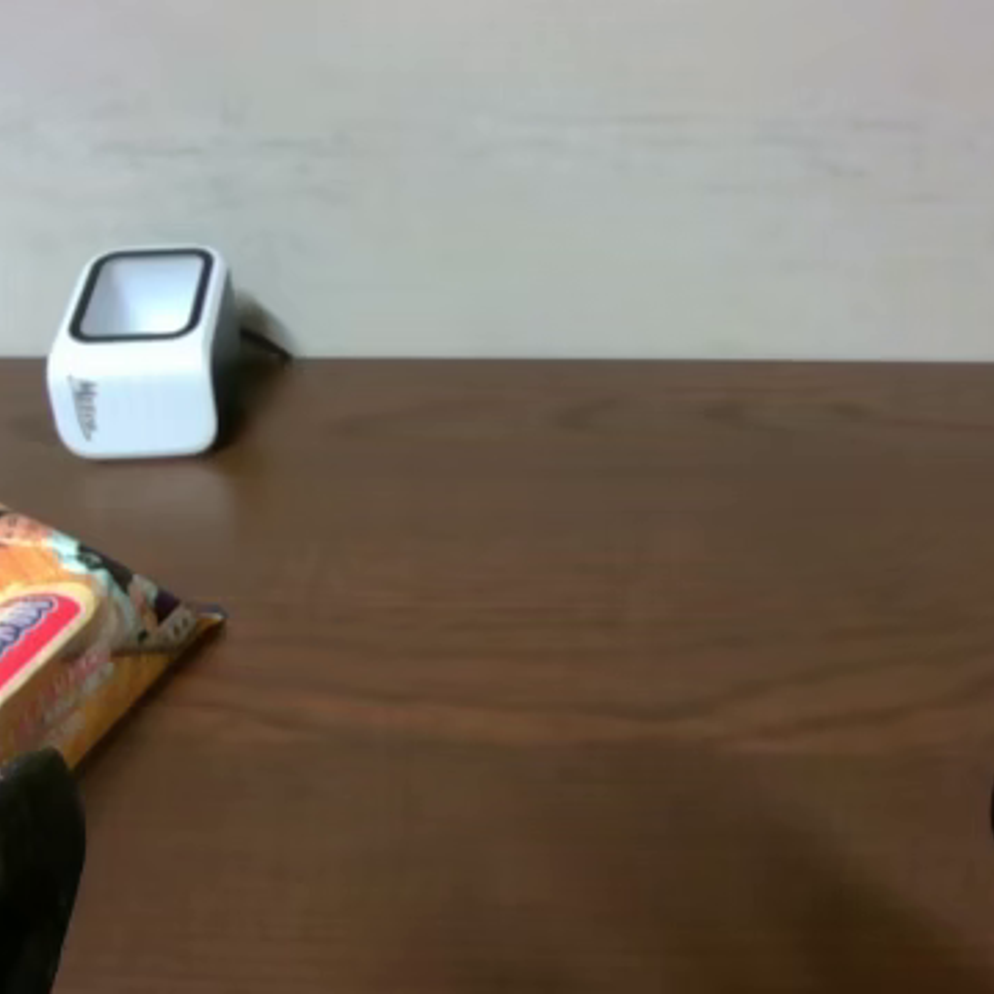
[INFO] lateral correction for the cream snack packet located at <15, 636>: Left: 16.2 cm
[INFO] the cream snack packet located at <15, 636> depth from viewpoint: 28.4 cm
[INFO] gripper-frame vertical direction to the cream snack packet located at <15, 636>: Down
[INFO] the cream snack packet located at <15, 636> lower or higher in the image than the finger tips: Higher
